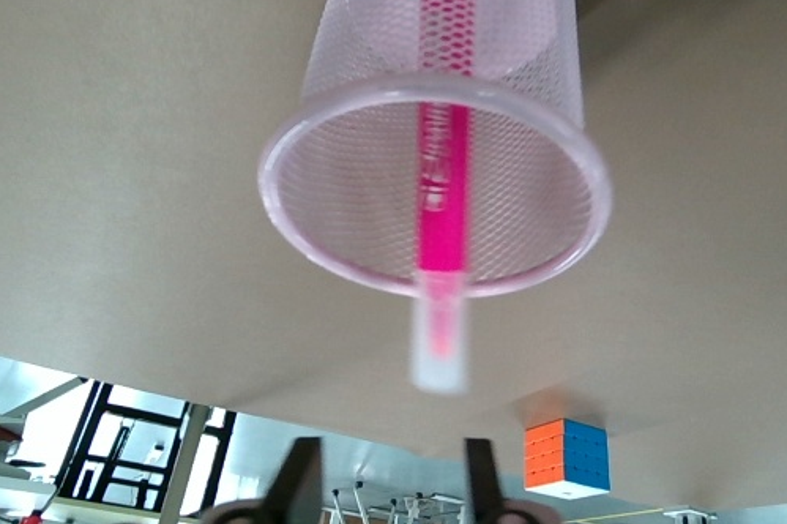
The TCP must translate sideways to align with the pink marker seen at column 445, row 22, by 14 mm to the right.
